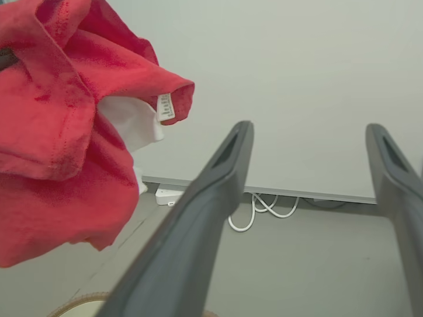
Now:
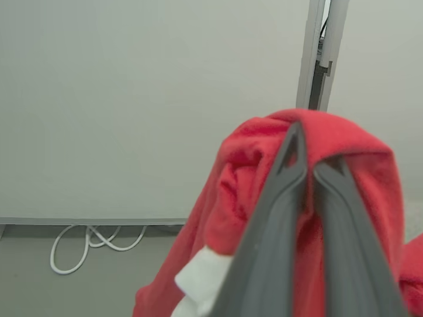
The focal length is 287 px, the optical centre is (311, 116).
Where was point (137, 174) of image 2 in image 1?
[297, 150]
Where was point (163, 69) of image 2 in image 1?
[327, 55]
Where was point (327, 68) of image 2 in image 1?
out of view
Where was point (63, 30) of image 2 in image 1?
[250, 25]
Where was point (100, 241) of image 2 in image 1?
[264, 207]
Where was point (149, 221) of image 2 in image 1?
[301, 193]
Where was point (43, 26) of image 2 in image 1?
[236, 23]
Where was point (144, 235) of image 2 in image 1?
[297, 206]
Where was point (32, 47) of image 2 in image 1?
[227, 41]
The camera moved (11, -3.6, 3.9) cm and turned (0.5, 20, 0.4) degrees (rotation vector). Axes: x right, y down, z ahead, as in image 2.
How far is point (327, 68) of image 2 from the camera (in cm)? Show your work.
In image 1: out of view, so can't triangulate
Depth ≈ 62.5 cm
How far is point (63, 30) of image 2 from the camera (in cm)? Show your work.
In image 1: (250, 25)
Lens distortion: too large to triangulate
Depth ≈ 49.8 cm
